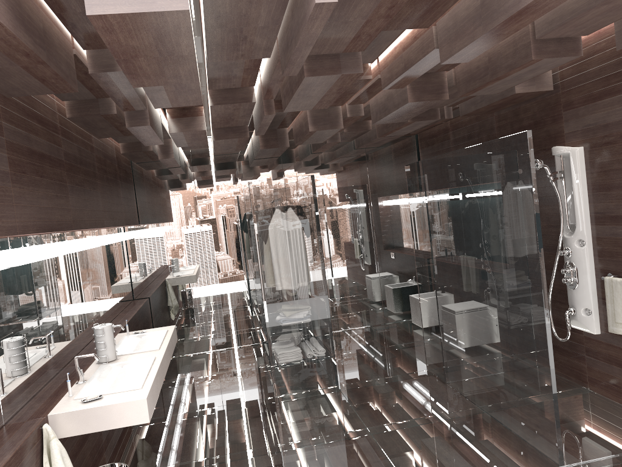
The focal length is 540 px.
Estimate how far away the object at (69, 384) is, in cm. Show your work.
Edges: (67, 372), (70, 397)
Real span ≈ 13.6 cm
Apparent span = √((70 − 67)² + (397 − 372)²) = 25 px
Distance from the camera = focal length × real span ÷ apparent span = 540 × 13.6 ÷ 25 = 293.8 cm
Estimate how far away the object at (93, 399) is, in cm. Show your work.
Edges: (81, 401), (102, 396)
Real span ≈ 11.9 cm
Apparent span = √((102 − 81)² + (401 − 396)²) = 22 px
Distance from the camera = focal length × real span ÷ apparent span = 540 × 11.9 ÷ 22 = 292.1 cm
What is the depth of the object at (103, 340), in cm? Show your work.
Edges: (102, 323), (107, 362)
Real span ≈ 27.1 cm
Apparent span = √((107 − 102)² + (362 − 323)²) = 39 px
Distance from the camera = focal length × real span ÷ apparent span = 540 × 27.1 ÷ 39 = 375.2 cm
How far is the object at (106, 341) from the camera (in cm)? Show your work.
Edges: (102, 323), (107, 362)
Real span ≈ 27.1 cm
Apparent span = √((107 − 102)² + (362 − 323)²) = 39 px
Distance from the camera = focal length × real span ÷ apparent span = 540 × 27.1 ÷ 39 = 375.2 cm
